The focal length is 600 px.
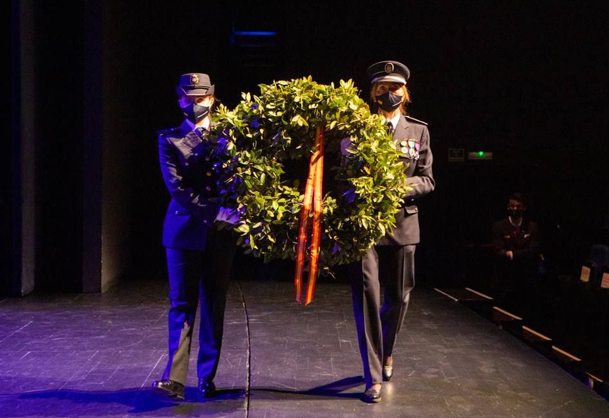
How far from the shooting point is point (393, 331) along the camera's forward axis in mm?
3251

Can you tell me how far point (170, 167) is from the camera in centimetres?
281

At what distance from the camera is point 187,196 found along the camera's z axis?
2797 millimetres

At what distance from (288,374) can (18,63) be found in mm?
3849

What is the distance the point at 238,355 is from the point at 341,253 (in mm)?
1378

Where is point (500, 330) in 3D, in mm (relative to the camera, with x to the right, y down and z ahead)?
(1425, 880, 4326)

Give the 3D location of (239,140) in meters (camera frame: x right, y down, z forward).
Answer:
(-0.28, -0.30, 2.60)

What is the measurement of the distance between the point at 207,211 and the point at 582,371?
2287 millimetres

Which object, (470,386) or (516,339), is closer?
(470,386)

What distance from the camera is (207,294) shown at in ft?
9.56

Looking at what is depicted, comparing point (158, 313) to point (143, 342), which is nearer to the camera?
point (143, 342)

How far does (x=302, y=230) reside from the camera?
2.54 m

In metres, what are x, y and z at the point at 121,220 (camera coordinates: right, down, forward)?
(-2.02, 0.12, 6.58)

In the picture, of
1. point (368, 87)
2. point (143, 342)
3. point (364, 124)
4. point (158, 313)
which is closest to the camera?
point (364, 124)

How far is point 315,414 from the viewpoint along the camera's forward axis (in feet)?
9.00

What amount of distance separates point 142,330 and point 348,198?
7.66 ft

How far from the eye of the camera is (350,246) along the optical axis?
260cm

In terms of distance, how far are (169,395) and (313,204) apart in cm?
116

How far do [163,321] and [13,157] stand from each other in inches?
85.8

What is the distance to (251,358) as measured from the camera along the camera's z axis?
3609 mm

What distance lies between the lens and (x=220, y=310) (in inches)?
115

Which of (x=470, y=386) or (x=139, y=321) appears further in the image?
(x=139, y=321)

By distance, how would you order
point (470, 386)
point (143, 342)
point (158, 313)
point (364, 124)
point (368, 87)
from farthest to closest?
1. point (368, 87)
2. point (158, 313)
3. point (143, 342)
4. point (470, 386)
5. point (364, 124)
